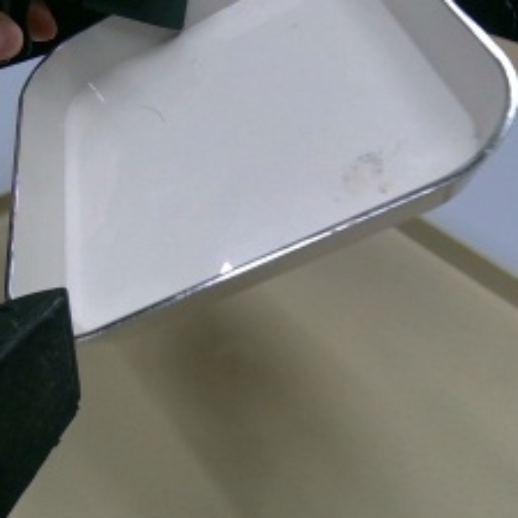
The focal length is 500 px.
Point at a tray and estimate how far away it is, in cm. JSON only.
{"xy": [238, 141], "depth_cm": 16.7}
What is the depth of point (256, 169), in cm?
15.6
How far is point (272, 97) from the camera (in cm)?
17.2
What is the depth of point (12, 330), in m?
0.072
